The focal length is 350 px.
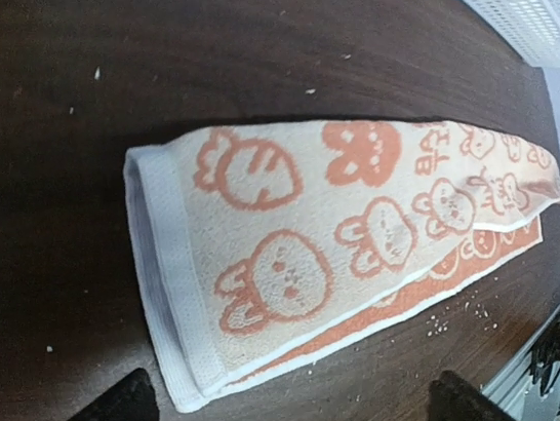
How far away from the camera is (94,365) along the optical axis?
0.130 meters

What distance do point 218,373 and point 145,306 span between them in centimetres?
4.6

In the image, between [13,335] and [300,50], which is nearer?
[13,335]

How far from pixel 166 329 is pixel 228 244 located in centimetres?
4.9

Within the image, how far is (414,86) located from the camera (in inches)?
10.12

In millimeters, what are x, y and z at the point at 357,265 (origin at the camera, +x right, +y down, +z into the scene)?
(45, 32, 194)

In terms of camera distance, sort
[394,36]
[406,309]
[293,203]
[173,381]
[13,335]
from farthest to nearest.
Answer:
[394,36] → [406,309] → [293,203] → [173,381] → [13,335]

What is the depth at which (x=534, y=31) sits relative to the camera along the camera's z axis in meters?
0.326

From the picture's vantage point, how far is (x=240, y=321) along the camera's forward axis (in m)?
0.157

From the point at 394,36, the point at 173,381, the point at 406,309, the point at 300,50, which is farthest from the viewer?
the point at 394,36

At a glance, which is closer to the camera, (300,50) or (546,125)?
(300,50)

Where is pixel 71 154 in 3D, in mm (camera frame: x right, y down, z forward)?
(-92, -25, 133)

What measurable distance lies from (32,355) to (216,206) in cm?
10.9

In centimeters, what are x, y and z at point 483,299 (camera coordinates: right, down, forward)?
(20.3, 8.8, 29.6)

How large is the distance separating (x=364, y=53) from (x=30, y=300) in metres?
0.252

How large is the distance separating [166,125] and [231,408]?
147 millimetres

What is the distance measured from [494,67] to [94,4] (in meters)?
0.438

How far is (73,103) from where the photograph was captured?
13.4cm

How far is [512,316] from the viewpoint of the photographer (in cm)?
33.5

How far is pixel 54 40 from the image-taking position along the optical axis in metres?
0.128

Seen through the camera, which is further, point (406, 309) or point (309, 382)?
point (406, 309)

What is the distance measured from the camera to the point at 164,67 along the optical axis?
0.157m

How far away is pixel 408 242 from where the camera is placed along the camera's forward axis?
223 mm
